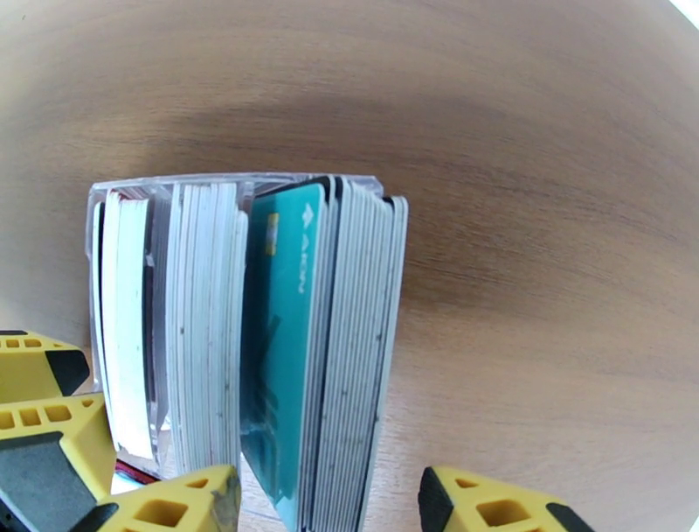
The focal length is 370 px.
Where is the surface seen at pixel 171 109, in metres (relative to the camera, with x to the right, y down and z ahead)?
(-0.080, -0.083, 0.140)

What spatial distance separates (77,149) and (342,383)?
18.1cm

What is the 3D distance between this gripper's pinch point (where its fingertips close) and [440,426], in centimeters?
8.2

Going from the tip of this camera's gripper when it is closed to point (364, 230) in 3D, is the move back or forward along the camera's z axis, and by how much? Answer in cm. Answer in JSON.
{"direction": "back", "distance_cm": 1.7}

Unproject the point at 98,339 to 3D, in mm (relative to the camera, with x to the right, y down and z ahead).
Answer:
(-78, 16, 96)

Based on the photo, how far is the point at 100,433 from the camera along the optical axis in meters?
0.096

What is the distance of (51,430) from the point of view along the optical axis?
0.259ft

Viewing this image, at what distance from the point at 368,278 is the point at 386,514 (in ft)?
0.498

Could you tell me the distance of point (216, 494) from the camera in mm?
69

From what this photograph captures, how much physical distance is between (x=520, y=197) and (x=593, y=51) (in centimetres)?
11.5

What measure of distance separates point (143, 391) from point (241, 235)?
0.059 metres

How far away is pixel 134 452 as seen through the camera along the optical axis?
0.331ft

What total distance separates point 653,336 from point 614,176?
9.5cm

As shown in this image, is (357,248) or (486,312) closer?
(357,248)

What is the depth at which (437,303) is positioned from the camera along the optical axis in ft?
0.492

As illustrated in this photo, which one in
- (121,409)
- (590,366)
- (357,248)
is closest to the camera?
(357,248)

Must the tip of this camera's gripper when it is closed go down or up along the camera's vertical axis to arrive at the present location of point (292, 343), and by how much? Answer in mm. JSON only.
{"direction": "up", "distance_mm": 37}

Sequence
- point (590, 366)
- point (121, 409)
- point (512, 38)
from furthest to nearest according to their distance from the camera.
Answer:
point (590, 366)
point (512, 38)
point (121, 409)

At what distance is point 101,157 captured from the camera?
0.470ft

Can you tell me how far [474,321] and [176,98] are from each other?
0.554 ft

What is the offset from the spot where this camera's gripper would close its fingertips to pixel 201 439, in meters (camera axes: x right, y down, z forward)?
(-0.042, -0.007, 0.001)

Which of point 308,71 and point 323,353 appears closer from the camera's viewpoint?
point 323,353

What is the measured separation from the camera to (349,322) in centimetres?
7.6

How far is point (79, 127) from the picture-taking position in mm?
141

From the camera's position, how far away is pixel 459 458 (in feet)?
0.528

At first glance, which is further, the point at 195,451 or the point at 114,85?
the point at 114,85

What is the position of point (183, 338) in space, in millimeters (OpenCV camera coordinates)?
(-41, 12, 87)
